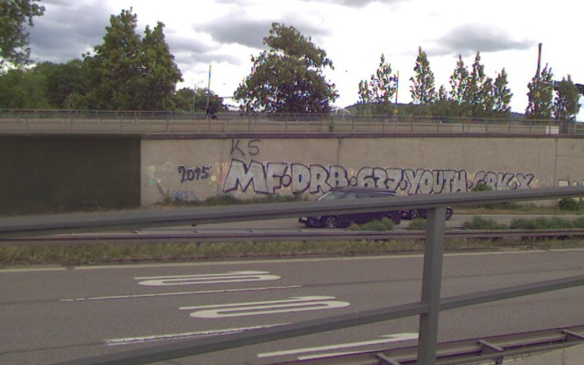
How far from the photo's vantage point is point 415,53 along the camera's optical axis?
58.7 meters

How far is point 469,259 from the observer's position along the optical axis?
73.5 feet

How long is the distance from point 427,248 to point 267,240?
6581 millimetres

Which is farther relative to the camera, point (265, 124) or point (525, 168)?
point (525, 168)

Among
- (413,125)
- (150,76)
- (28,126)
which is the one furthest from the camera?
(413,125)

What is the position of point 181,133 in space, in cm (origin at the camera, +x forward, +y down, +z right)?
(3516, -262, -607)

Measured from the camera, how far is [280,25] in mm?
48970

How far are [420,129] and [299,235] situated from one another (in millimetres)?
23394

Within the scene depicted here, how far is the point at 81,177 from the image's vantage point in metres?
32.8

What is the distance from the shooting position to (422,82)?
57829 mm

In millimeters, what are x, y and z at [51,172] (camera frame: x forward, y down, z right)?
(32059, -491, -11940)

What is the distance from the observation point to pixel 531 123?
60.7m

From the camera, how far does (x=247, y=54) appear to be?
166 feet

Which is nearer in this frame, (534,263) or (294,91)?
(534,263)

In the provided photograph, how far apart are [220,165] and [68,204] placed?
11.2 m

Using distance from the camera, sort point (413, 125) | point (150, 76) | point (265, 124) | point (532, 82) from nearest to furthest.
point (150, 76), point (265, 124), point (413, 125), point (532, 82)

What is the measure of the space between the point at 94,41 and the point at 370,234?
26.7 m

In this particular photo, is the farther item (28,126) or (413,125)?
(413,125)

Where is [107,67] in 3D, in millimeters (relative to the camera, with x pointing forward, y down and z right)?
(42092, -7317, -12216)

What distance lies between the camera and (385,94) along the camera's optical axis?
63655 mm

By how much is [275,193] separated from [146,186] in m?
7.88

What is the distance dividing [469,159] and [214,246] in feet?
102

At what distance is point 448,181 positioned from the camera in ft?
151
